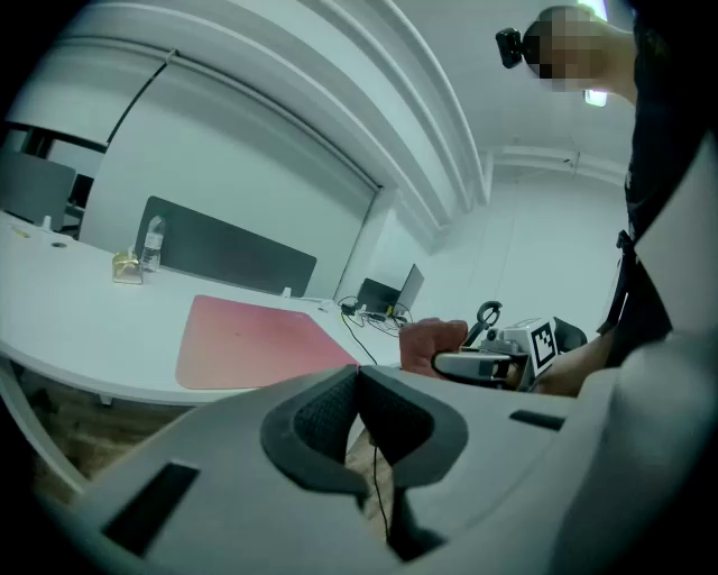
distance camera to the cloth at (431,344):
193 millimetres.
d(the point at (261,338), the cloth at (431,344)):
405 millimetres.
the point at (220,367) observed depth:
236 millimetres.
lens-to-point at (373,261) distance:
1298 millimetres.
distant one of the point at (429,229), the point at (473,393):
The point at (429,229).
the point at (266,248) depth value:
701 millimetres.
